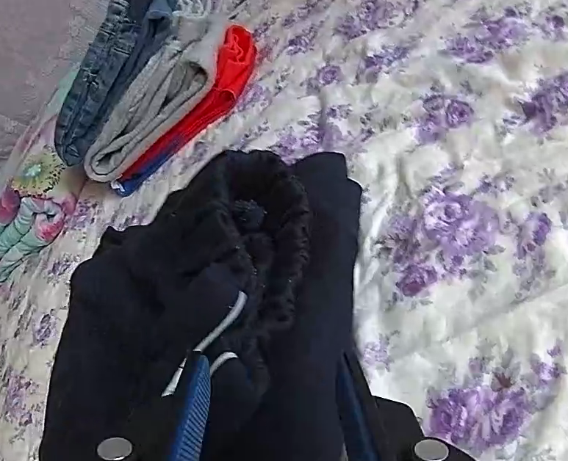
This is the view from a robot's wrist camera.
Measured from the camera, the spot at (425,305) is 19.0 centimetres away.
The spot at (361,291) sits 21.9 centimetres from the camera.
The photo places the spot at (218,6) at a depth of 67.6 centimetres.
